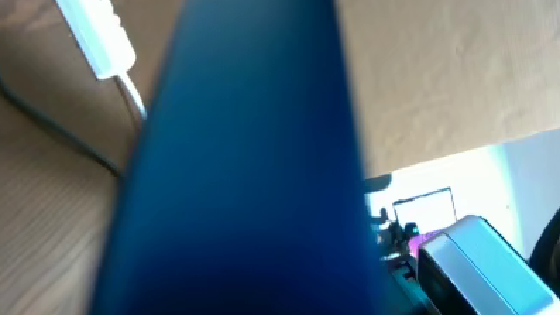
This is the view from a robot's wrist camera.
Can you estimate how far the spot at pixel (41, 191) is from the spot at pixel (102, 92) (millimetres)? 145 mm
Determine whether the spot at pixel (426, 38) or the spot at pixel (117, 96) is closer to the camera. The spot at pixel (117, 96)
What's the range from the camera to the spot at pixel (436, 34) (millimetres)? 800 mm
How far from the camera would you say the spot at pixel (102, 92) is (millimetres)? 450 mm
Tell me whether the spot at pixel (41, 191) is closer to the camera than the spot at pixel (401, 28). Reply YES or NO. YES
Checking: how far is the spot at pixel (533, 9) from my camera right now (millimetres)? 763 mm
